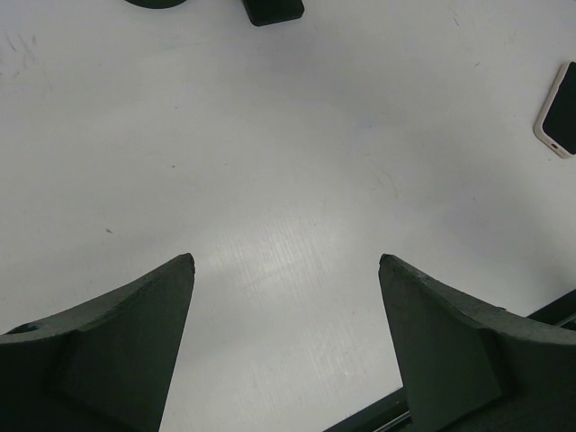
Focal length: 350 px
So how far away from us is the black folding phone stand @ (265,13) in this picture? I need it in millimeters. Approximately 406mm.
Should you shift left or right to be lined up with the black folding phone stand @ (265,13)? Left.
